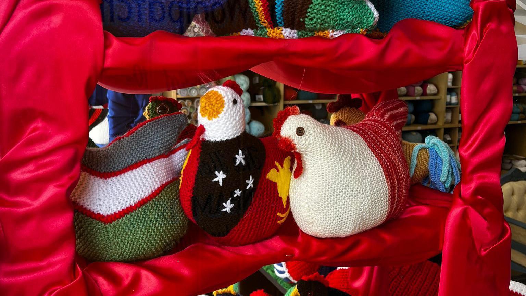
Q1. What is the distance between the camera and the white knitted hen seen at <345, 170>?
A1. about 80.4 cm

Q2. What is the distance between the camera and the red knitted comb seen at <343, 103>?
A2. about 104.4 cm

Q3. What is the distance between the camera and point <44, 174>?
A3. about 65.5 cm

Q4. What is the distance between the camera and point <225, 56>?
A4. about 73.1 cm

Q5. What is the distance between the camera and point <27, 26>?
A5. about 64.4 cm

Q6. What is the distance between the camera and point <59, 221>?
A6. about 66.2 cm

